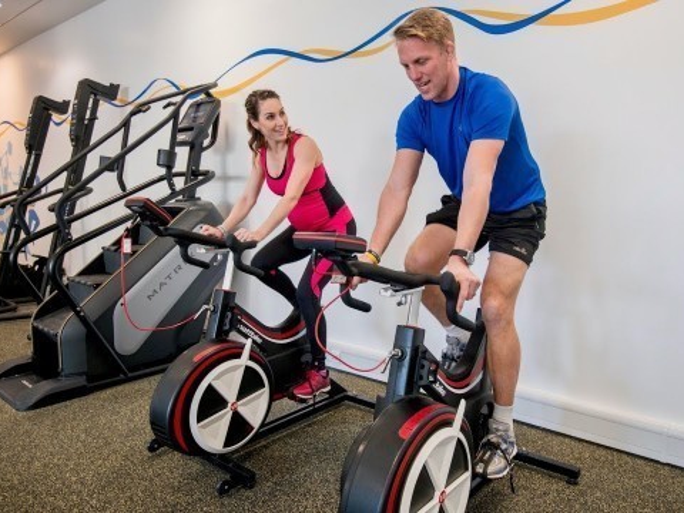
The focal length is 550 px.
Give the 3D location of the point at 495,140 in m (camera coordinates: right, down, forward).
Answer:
(0.50, -0.38, 1.79)

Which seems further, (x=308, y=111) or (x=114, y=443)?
(x=308, y=111)

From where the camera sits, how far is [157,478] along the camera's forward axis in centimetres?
215

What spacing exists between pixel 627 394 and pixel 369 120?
2.00 meters

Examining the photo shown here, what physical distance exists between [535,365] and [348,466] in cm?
162

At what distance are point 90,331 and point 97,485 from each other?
1188 millimetres

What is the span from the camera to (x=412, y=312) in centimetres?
157

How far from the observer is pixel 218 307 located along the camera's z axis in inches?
92.1

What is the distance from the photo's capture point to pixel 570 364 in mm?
2576

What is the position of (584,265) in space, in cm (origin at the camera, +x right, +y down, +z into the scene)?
(111, 4, 251)

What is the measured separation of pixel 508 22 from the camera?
2653mm

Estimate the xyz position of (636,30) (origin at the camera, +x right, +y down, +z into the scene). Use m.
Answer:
(1.23, -0.95, 2.30)

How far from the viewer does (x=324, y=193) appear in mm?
2790

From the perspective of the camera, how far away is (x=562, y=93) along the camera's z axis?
2511 mm

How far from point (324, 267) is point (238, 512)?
42.2 inches

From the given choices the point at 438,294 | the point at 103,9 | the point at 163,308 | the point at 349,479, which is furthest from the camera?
the point at 103,9

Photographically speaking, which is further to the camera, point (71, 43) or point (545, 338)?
point (71, 43)

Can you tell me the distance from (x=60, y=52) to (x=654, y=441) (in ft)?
21.4

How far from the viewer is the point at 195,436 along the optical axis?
6.71 feet

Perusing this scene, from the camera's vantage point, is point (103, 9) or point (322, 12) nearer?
point (322, 12)

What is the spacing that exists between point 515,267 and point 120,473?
174cm

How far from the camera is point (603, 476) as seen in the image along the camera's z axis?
2169mm

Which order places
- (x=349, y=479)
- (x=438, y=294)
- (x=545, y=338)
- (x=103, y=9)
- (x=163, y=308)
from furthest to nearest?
(x=103, y=9), (x=163, y=308), (x=545, y=338), (x=438, y=294), (x=349, y=479)
